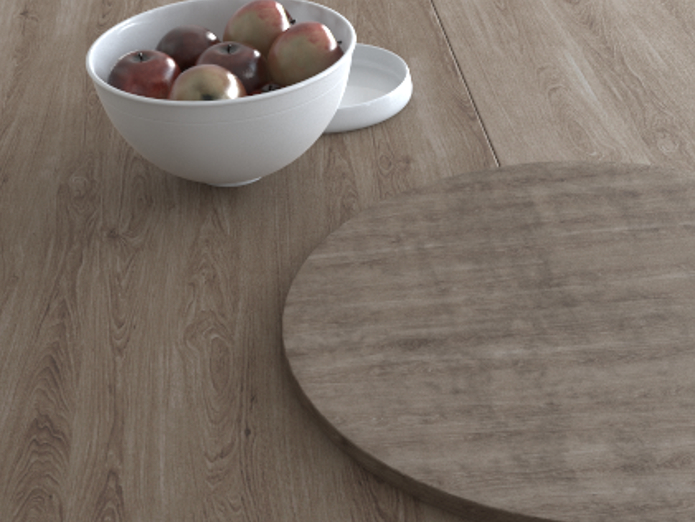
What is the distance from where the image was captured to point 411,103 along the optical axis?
6.18ft

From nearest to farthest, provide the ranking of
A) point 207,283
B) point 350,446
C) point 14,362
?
point 350,446 < point 14,362 < point 207,283

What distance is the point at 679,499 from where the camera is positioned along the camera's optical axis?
3.97ft

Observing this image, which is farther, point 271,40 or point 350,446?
point 271,40

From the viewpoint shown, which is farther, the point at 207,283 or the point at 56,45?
the point at 56,45

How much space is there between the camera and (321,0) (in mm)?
2207

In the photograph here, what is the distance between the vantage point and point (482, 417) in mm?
1306

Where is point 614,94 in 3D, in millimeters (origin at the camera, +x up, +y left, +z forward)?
(210, -337, 1871)

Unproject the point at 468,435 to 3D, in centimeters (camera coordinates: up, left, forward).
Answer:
(-14, -10, 129)

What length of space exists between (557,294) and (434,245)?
5.9 inches

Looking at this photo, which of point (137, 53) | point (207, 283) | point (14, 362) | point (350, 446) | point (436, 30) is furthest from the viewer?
point (436, 30)

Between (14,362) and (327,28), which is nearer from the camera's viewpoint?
(14,362)

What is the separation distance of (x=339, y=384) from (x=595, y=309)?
0.86 ft

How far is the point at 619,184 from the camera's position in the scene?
164 centimetres

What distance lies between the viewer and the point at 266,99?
155 centimetres

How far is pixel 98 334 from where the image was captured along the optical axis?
4.83ft

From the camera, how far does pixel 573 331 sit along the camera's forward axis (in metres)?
1.41

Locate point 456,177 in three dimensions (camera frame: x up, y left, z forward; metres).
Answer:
(0.09, -0.12, 1.67)

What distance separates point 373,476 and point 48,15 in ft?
3.95

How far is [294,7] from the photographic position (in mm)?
1780

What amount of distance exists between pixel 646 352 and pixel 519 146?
453mm

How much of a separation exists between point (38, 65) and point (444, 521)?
3.59 ft

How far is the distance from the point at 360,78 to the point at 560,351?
0.68 meters
